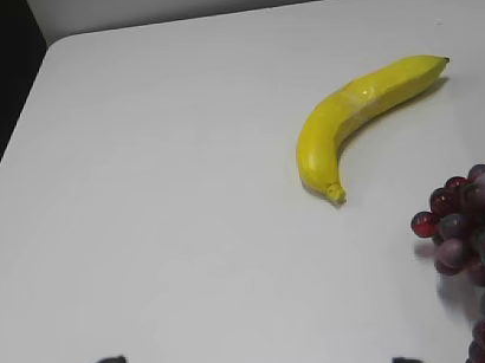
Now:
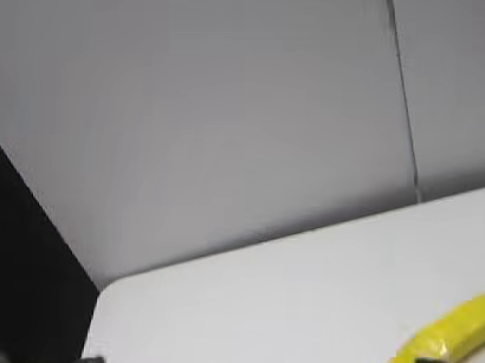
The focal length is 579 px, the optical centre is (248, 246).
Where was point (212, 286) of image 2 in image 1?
[162, 45]
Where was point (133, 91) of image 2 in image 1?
out of view
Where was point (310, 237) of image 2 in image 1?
[264, 13]
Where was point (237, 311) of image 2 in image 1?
[184, 67]
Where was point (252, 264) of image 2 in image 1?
[204, 30]
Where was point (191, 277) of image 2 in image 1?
[141, 36]
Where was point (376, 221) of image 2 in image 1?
[330, 6]
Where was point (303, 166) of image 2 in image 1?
out of view
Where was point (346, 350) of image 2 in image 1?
[284, 102]
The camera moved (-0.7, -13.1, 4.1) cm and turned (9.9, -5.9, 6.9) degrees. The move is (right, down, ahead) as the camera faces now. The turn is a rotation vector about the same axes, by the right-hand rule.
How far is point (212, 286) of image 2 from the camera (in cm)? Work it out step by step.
Match in image 1: (162, 45)
Lens distortion: small
Corrected for the turn = (162, 45) rotated by (-9.9, 5.9, -6.9) degrees = (208, 161)
Shift in y = 161 - 286 = -125 px
Pixels from centre = 161 - 246 = -85 px
Depth = (focal length × move down - pixels from centre × move ahead) / shift = (579 × (-13.1) - (-85) × 4.1) / (-125) = (-7584.9 - (-348.5)) / (-125) = -7236.4 / (-125) = 57.9 cm
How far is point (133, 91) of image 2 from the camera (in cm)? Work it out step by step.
Match in image 1: out of view, so can't triangulate
Estimated depth ≈ 51.9 cm
